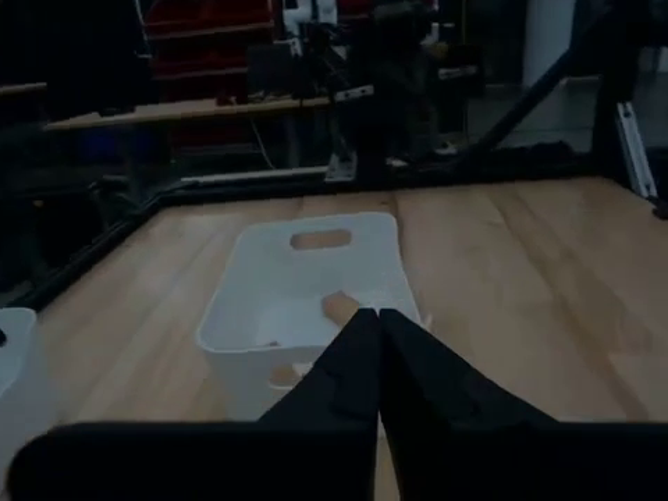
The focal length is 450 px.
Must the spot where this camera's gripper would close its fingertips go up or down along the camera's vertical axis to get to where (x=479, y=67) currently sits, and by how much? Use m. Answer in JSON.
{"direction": "up", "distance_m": 0.233}

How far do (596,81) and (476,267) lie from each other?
432 mm

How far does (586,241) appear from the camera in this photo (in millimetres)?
516

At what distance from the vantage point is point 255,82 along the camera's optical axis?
3.205 m

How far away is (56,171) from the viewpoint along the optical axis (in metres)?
3.461

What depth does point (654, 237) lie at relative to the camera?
505 millimetres

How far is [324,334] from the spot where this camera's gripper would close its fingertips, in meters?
0.289

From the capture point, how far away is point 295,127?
3.060 m

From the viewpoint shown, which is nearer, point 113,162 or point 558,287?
point 558,287

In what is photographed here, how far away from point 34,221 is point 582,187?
2.606m

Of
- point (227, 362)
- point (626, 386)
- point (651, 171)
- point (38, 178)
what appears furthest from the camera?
point (38, 178)

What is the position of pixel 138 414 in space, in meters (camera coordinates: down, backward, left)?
(0.122, -0.336, 0.146)

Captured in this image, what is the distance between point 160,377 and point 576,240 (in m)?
0.468

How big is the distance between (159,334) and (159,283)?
11.5 cm

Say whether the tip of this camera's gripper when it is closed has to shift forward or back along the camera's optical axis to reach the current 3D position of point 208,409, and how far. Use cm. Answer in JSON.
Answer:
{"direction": "forward", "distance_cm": 22.3}

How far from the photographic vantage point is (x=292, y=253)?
0.436 metres

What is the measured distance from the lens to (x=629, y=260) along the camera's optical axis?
1.527 feet

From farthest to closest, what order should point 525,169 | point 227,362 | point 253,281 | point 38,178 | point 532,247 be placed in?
point 38,178 → point 525,169 → point 532,247 → point 253,281 → point 227,362

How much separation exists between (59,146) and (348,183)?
144.06 inches

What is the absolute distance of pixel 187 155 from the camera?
4147 millimetres

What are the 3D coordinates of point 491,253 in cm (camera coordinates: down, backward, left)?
(0.4, -51.1, -18.0)

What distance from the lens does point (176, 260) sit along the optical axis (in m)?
0.584

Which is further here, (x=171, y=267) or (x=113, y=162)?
(x=113, y=162)

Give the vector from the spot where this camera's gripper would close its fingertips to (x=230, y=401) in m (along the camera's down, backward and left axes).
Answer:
(0.072, -0.165, 0.075)

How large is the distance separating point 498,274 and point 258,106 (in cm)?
259.0

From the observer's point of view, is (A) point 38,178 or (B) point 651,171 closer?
(B) point 651,171

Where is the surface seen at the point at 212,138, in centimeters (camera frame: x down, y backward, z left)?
(-100.8, -407.8, 109.8)
